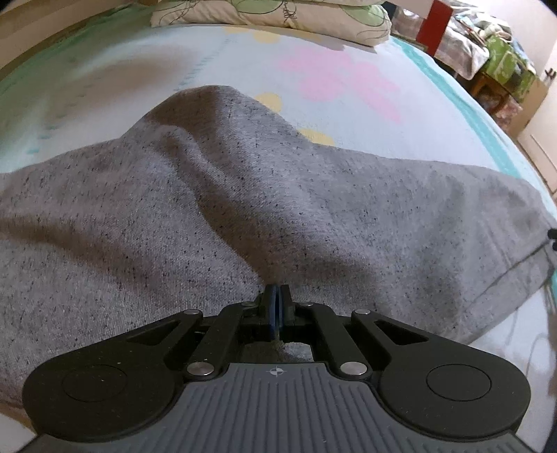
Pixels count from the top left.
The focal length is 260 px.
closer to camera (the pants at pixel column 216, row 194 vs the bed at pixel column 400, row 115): The pants
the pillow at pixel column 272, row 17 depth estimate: 48.5 cm
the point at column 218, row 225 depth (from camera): 15.3 cm
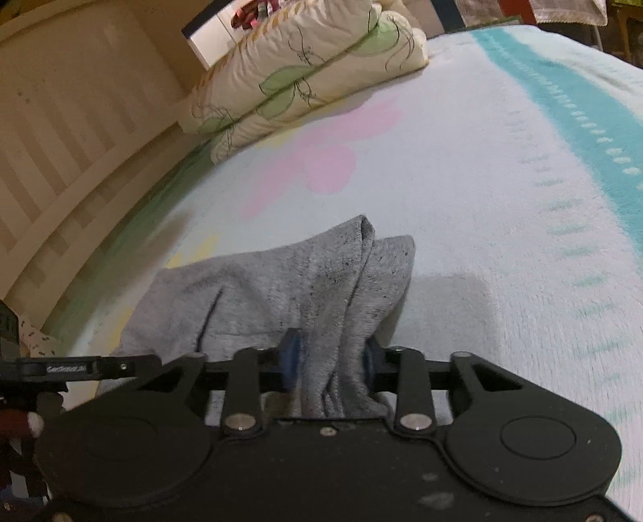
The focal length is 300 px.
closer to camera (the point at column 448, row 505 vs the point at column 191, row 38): The point at column 448, row 505
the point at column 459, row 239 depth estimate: 17.7 cm
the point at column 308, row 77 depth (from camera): 57.0 cm
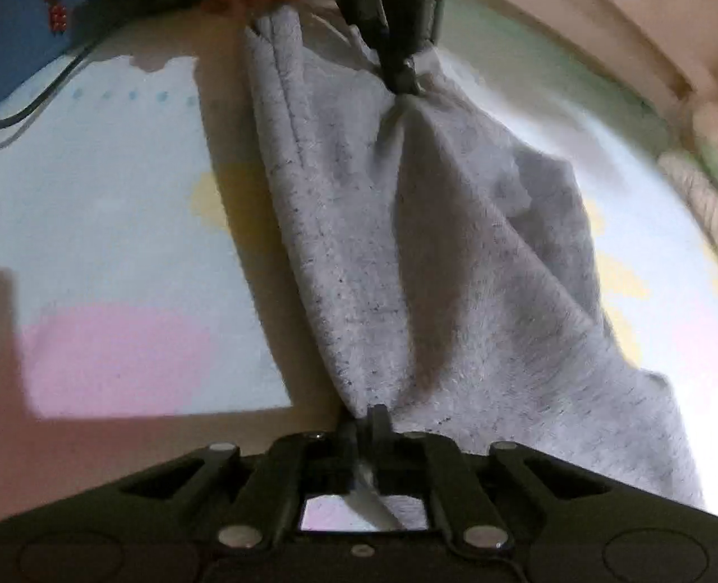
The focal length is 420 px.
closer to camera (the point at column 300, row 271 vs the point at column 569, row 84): The point at column 300, row 271
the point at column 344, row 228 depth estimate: 19.0 cm
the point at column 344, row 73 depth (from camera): 26.4 cm
